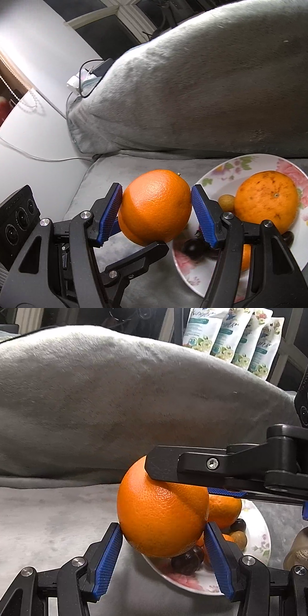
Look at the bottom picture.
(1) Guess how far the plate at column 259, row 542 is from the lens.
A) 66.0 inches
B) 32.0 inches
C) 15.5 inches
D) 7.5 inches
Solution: D
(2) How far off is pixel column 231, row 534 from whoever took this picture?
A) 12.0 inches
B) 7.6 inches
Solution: B
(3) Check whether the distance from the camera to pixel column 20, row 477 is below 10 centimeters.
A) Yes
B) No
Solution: B
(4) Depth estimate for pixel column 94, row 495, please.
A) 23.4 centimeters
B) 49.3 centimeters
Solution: A
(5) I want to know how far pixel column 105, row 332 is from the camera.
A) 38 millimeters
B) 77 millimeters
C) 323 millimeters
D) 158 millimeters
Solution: D
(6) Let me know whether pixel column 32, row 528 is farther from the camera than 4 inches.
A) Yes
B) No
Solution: A
